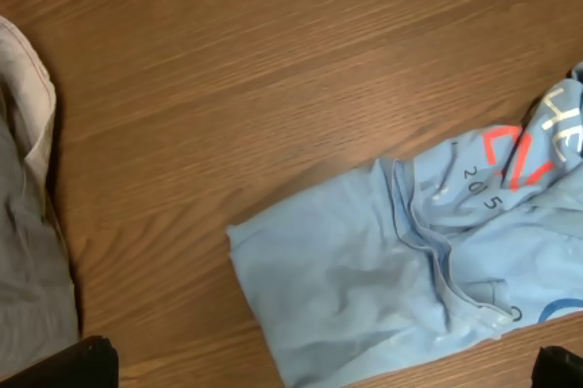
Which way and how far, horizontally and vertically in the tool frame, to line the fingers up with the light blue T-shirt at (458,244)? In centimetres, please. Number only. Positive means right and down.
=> 11.3, 12.2
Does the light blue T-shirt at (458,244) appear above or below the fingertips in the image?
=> above
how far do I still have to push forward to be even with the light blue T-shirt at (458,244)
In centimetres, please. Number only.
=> 25.4
